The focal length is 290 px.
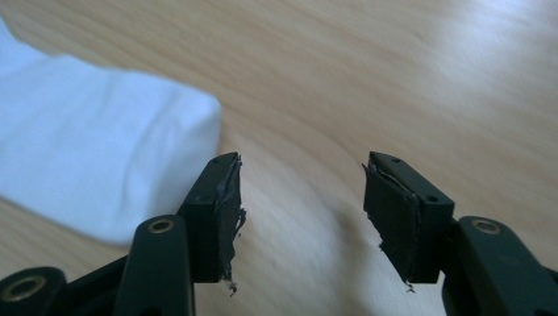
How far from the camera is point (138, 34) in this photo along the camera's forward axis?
18.4 cm

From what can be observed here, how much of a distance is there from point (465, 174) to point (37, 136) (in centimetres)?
20.8

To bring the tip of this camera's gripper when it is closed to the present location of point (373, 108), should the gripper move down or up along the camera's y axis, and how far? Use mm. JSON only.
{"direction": "up", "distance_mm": 33}

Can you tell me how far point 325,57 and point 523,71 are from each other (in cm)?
11.4

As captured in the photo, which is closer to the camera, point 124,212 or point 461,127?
point 124,212

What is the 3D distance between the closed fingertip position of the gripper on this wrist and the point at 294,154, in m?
0.028

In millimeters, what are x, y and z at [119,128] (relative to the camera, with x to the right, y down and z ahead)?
(-79, -15, 141)

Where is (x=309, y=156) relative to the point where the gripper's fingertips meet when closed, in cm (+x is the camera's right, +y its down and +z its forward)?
(0.6, -0.7, 2.7)

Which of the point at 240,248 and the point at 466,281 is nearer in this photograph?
the point at 466,281

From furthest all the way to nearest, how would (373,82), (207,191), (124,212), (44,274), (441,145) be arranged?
(373,82) > (441,145) > (124,212) > (207,191) > (44,274)

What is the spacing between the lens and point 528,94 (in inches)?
6.15

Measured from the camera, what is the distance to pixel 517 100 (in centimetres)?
15.4

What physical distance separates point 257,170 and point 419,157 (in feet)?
0.258

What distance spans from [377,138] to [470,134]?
4.8 cm

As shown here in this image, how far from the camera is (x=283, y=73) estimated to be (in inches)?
6.53

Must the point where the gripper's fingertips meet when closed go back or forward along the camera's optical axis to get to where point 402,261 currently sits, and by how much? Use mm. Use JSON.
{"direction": "back", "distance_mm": 35}

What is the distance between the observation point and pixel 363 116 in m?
0.150

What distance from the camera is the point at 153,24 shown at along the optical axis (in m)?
0.188

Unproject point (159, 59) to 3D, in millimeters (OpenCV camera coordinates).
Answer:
(-72, -59, 172)

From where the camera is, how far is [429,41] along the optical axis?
0.582 ft

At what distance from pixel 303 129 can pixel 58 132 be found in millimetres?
122

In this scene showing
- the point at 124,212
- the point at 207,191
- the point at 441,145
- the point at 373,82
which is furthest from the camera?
the point at 373,82

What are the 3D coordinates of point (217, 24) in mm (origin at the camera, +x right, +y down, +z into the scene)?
(-40, -88, 188)

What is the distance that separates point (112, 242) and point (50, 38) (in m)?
0.151

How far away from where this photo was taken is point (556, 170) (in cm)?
13.4

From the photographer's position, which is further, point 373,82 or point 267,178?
point 373,82

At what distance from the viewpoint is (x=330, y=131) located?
5.75 inches
